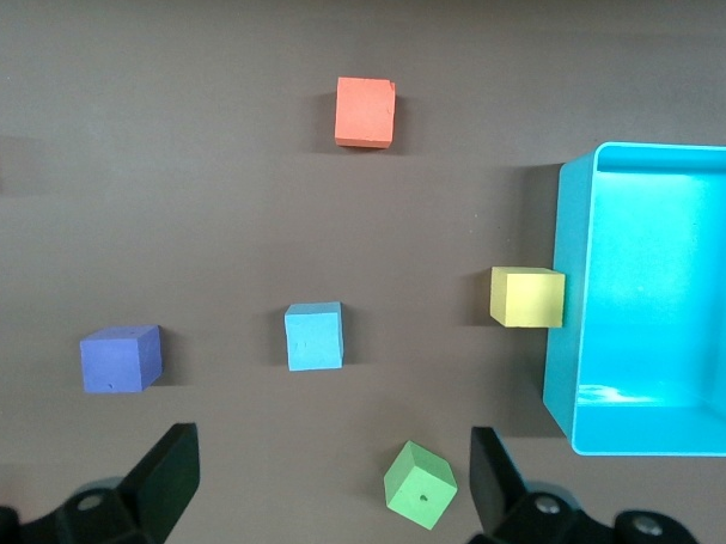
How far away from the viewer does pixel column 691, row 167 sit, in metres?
Around 0.515 m.
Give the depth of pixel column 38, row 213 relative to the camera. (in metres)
0.534 m or so.
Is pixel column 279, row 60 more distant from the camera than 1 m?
No.
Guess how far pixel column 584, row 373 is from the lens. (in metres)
Somewhere near 0.569 m.
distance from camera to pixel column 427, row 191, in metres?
About 0.538 m from the camera.
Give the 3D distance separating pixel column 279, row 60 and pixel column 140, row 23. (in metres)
0.157 m
